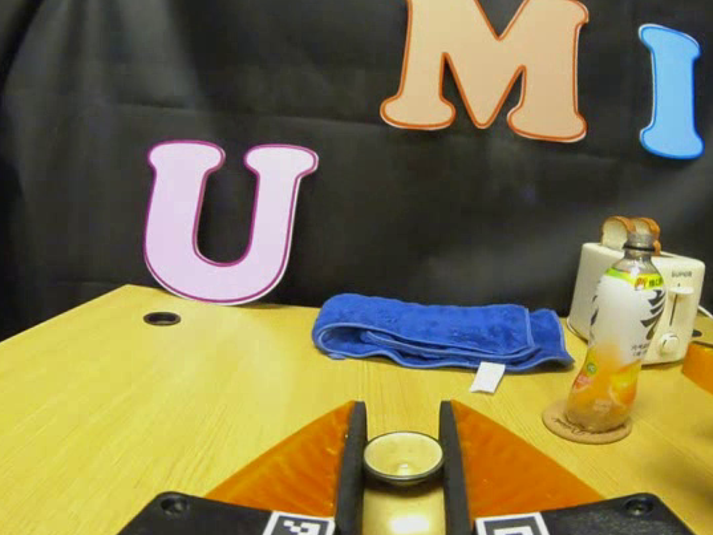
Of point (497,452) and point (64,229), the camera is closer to point (497,452).
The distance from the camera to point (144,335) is 51.9 centimetres.
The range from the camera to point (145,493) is 22.5 centimetres.
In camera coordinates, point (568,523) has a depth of 6.5 centimetres.
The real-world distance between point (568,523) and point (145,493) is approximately 27.3 centimetres.
